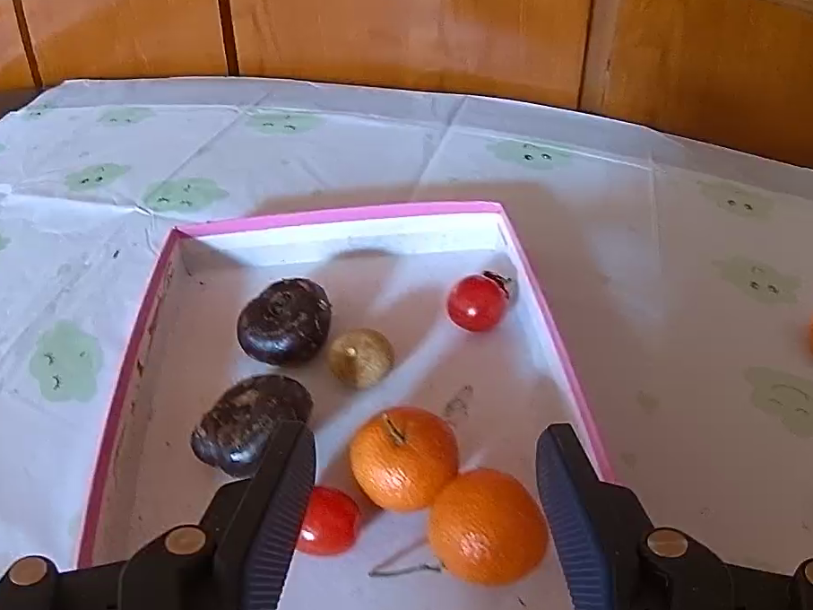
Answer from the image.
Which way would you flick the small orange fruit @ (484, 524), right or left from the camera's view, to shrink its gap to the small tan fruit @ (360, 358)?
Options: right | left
left
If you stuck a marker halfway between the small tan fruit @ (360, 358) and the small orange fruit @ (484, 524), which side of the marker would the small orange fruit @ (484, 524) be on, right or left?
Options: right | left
right
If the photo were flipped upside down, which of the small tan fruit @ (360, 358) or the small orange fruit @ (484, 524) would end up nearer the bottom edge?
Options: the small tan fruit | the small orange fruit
the small tan fruit
